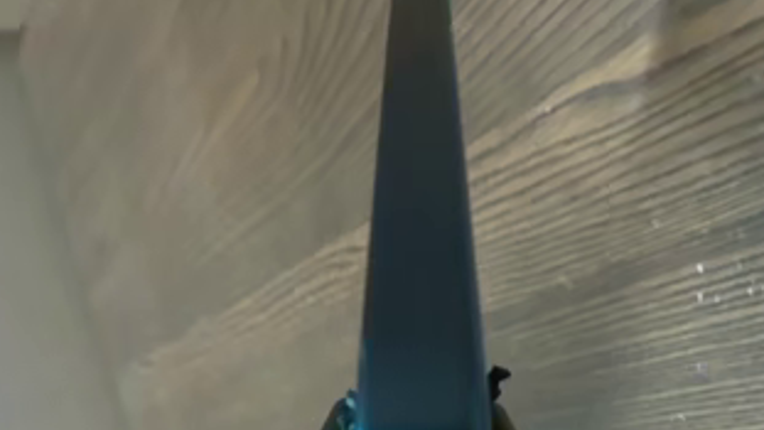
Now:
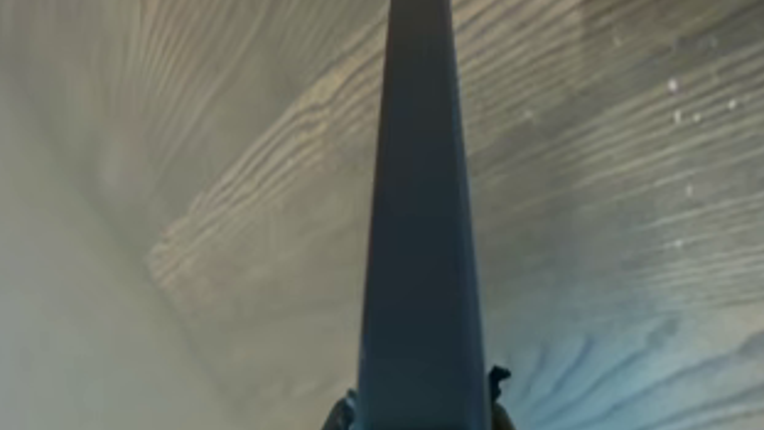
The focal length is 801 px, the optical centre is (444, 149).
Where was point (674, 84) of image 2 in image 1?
[701, 267]
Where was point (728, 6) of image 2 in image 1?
[757, 205]
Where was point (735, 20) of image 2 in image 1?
[762, 219]
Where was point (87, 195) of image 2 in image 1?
[76, 305]
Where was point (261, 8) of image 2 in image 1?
[327, 150]
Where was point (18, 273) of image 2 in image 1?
out of view
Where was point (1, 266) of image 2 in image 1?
out of view
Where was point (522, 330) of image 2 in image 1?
out of view
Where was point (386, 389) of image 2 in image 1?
on the gripper
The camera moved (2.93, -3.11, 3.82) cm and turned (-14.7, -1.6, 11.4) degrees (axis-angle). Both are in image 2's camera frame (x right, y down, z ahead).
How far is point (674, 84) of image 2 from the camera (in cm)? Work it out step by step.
Match in image 1: (701, 267)
Lens distortion: small
Without the rotation = (701, 267) rotated by (14.7, 1.6, -11.4) degrees = (725, 6)
Shift in y = 6 - 84 = -78 px
Pixels from centre = 6 - 149 = -143 px
Depth = (focal length · move down - pixels from centre · move ahead) / shift = (801 · (-3.11) - (-143) · 3.82) / (-78) = (-2491.11 - (-546.26)) / (-78) = -1944.85 / (-78) = 24.9 cm
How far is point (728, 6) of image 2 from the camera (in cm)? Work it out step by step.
Match in image 1: (757, 205)
Lens distortion: small
Without the rotation = (757, 205) rotated by (14.7, 1.6, -11.4) degrees = (776, -70)
Shift in y = -70 - 6 = -76 px
Pixels from centre = -70 - 149 = -219 px
Depth = (focal length · move down - pixels from centre · move ahead) / shift = (801 · (-3.11) - (-219) · 3.82) / (-76) = (-2491.11 - (-836.58)) / (-76) = -1654.53 / (-76) = 21.8 cm
